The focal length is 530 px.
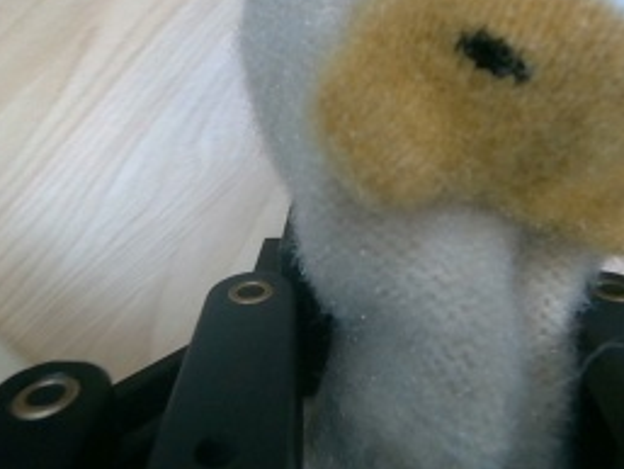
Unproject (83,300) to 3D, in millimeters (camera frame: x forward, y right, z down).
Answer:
(222, -91, 26)

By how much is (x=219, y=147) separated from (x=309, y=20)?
172 millimetres

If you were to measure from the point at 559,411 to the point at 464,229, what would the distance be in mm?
27

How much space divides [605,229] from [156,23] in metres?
0.23

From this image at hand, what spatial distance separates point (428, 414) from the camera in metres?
0.07

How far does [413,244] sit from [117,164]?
19.5cm

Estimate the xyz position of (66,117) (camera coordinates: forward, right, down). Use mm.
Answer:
(237, -105, -50)

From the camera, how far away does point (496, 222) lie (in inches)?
2.53

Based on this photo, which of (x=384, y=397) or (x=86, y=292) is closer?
(x=384, y=397)

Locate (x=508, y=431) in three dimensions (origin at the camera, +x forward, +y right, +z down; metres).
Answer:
(0.065, 0.025, 0.025)

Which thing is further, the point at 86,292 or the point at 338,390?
the point at 86,292

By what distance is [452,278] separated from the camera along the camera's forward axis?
0.06 metres

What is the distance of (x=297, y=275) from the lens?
0.08 m

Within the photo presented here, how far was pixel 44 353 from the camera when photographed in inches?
8.61

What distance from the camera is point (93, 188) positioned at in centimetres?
23.1

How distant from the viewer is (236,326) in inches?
2.84

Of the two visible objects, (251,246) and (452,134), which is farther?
(251,246)

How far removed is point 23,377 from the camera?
67 millimetres

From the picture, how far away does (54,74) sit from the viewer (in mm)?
241

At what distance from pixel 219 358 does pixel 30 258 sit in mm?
190

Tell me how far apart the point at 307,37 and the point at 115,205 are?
18.3cm
